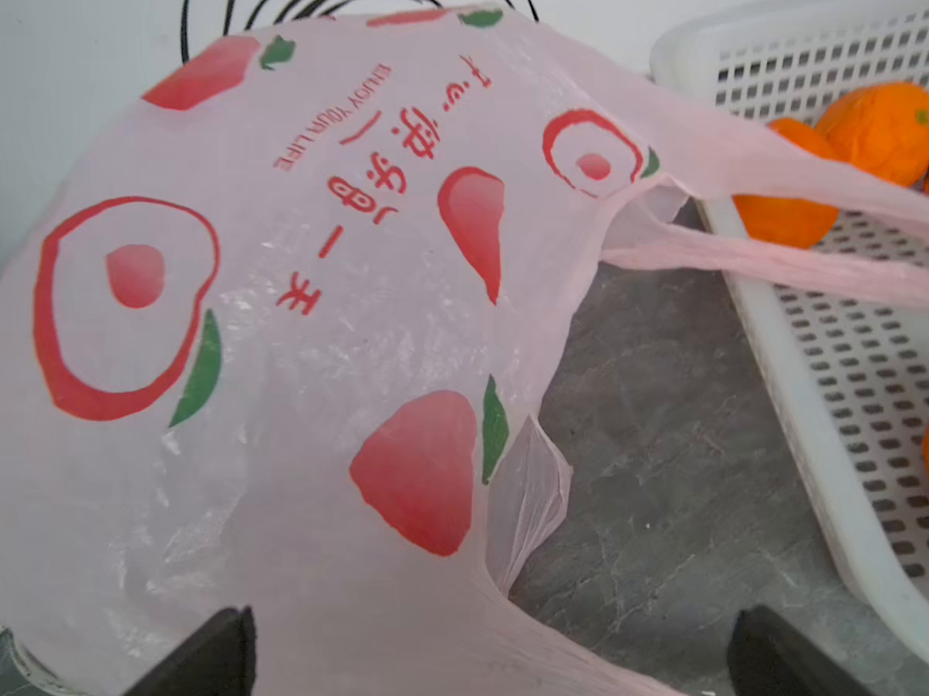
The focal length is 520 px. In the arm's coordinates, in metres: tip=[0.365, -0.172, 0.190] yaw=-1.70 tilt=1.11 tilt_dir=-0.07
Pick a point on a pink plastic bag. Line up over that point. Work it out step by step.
Pink plastic bag: pixel (224, 405)
Spot straight below the gripper: (529, 675)
Gap right in the picture ~ -0.078 m
Gap up in the picture ~ 0.055 m
Picture right, in the arm's axes = (cos(yaw), sin(yaw)) = (cos(-1.70), sin(-1.70)) = (-0.129, -0.992)
Picture up, in the arm's axes = (-sin(yaw), cos(yaw)) = (0.992, -0.129)
Move = gap right * picture right + gap up * picture up = -0.078 * (-0.129, -0.992) + 0.055 * (0.992, -0.129) = (0.065, 0.070) m
New position = tip + move = (0.365, -0.172) + (0.065, 0.070) = (0.430, -0.102) m
Length of the move = sqrt(0.065**2 + 0.070**2) = 0.096 m
Lined up before moving (within 0.02 m)? 0.096 >= 0.02, so no
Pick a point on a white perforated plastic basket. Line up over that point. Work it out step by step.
White perforated plastic basket: pixel (821, 343)
Spot straight below the gripper: (529, 675)
Gap right in the picture ~ 0.181 m
Gap up in the picture ~ 0.163 m
Picture right, in the arm's axes = (cos(yaw), sin(yaw)) = (cos(-1.70), sin(-1.70)) = (-0.129, -0.992)
Picture up, in the arm's axes = (-sin(yaw), cos(yaw)) = (0.992, -0.129)
Move = gap right * picture right + gap up * picture up = 0.181 * (-0.129, -0.992) + 0.163 * (0.992, -0.129) = (0.138, -0.201) m
New position = tip + move = (0.365, -0.172) + (0.138, -0.201) = (0.503, -0.373) m
Length of the move = sqrt(0.138**2 + (-0.201)**2) = 0.244 m
Lined up before moving (within 0.02 m)? 0.244 >= 0.02, so no
